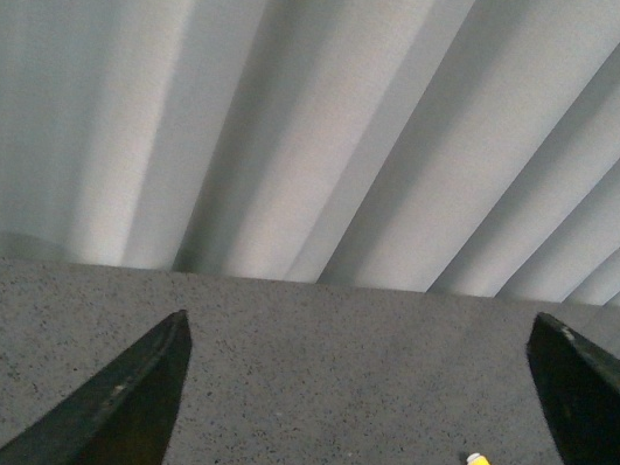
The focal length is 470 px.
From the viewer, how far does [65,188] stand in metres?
0.380

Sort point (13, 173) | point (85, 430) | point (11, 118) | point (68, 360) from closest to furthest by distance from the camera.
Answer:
1. point (85, 430)
2. point (68, 360)
3. point (11, 118)
4. point (13, 173)

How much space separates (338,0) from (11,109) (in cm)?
24.5

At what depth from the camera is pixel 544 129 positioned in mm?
451

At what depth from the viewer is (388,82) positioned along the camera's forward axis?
0.352 meters

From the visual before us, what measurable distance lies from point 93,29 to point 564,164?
0.469 meters

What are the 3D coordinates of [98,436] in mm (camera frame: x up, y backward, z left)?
(-29, -65, 30)

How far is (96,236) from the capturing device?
383mm

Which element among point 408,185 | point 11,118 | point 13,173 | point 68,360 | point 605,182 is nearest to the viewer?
point 68,360

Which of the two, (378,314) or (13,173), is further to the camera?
(378,314)

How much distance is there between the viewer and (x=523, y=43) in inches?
15.81

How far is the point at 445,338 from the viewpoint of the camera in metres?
0.518

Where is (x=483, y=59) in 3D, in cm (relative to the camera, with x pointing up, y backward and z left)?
(15.4, -40.9, -15.4)

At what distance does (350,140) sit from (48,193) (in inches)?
9.94

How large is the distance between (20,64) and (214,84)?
0.422ft

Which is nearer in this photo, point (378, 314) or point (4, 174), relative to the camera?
point (4, 174)

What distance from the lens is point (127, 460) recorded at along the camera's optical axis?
0.074 m

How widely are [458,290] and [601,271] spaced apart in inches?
10.85

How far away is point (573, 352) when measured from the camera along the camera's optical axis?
8.4 centimetres

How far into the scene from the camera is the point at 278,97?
0.384 metres

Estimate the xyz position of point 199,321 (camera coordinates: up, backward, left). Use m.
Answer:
(-0.073, -0.381, 0.090)

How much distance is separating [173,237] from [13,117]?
0.148 meters

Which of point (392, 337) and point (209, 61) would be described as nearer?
point (209, 61)
